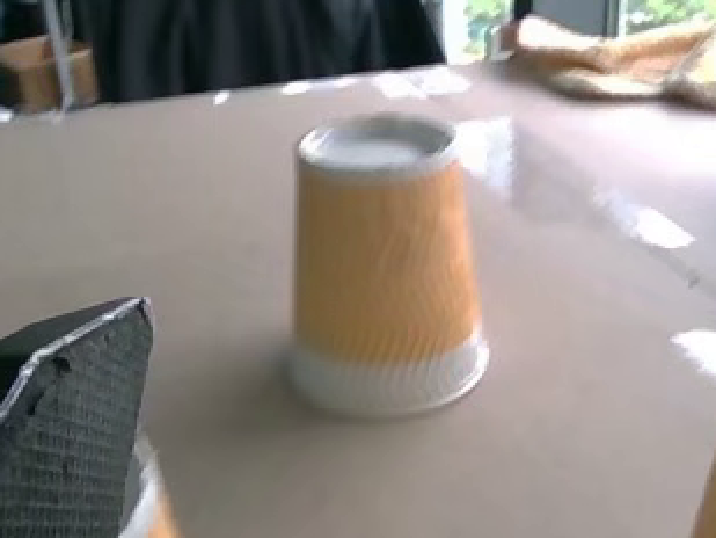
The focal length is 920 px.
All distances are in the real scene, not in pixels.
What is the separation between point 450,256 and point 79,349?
8.76 inches

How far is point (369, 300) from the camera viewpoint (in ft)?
0.972

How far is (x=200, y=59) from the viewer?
1146 mm

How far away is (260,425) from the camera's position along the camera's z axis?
0.309 meters

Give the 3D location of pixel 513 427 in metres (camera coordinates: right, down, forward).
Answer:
(0.050, 0.051, 0.296)

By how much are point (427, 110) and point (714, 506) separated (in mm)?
458

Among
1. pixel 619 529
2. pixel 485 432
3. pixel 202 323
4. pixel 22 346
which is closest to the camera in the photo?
pixel 22 346

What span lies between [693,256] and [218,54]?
0.860m

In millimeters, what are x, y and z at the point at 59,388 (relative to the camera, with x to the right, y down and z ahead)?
(-25, 10, 79)

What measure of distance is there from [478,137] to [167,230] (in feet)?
0.682

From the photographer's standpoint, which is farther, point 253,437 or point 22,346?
point 253,437

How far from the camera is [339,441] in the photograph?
0.297 metres

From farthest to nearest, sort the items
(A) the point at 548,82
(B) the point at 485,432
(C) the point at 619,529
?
1. (A) the point at 548,82
2. (B) the point at 485,432
3. (C) the point at 619,529

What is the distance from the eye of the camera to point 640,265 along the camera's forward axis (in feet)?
1.282

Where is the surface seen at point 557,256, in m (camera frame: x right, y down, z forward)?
(0.088, -0.006, 0.403)

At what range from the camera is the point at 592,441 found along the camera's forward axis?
0.941 ft

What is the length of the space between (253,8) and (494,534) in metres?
0.999

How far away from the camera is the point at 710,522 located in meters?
0.192

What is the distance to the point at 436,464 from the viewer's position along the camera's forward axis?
11.14 inches

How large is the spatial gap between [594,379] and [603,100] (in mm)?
340

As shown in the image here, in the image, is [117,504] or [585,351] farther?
[585,351]

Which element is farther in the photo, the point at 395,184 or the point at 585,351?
the point at 585,351

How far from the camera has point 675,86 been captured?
0.596 meters
